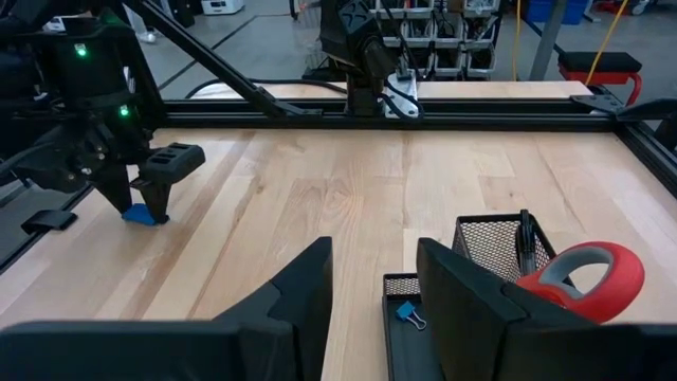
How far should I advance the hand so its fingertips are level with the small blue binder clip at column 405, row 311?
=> 14.2 centimetres
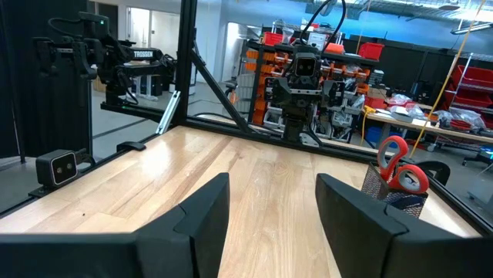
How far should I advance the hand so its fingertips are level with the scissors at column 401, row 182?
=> 19.9 centimetres
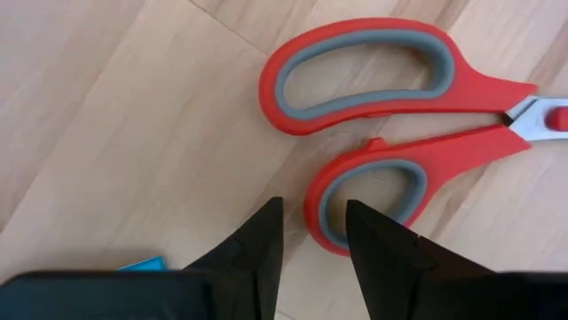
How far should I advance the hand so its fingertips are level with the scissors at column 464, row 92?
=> 0.5 centimetres
